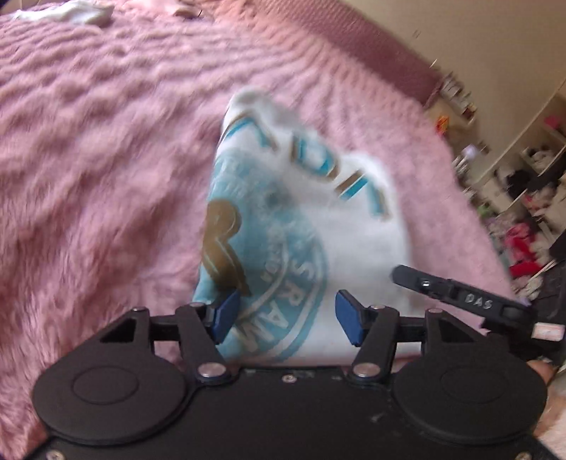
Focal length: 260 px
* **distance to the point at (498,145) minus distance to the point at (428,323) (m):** 1.8
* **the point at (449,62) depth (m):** 1.5
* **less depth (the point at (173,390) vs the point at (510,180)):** point at (173,390)
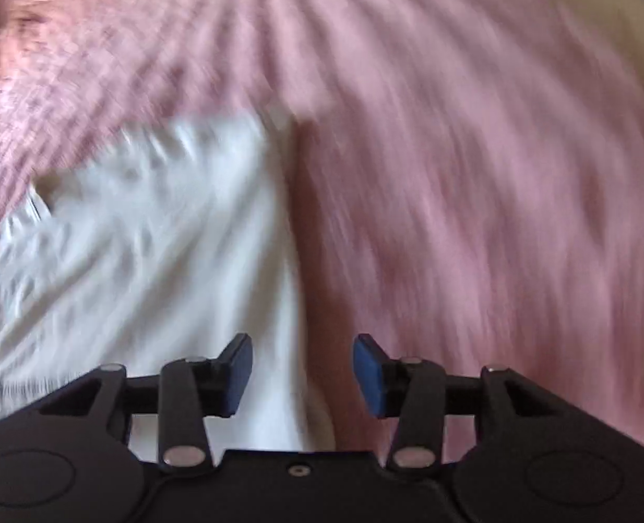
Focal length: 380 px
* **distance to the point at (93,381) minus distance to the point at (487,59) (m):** -0.2
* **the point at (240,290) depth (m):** 0.2
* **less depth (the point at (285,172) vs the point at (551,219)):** point at (551,219)
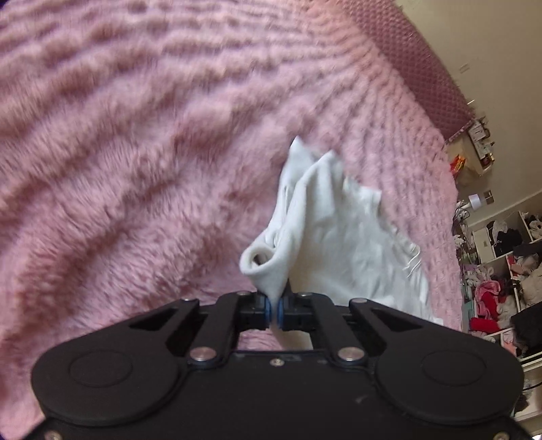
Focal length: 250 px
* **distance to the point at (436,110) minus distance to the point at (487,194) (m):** -0.5
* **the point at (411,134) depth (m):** 1.2
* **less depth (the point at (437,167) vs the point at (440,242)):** point at (440,242)
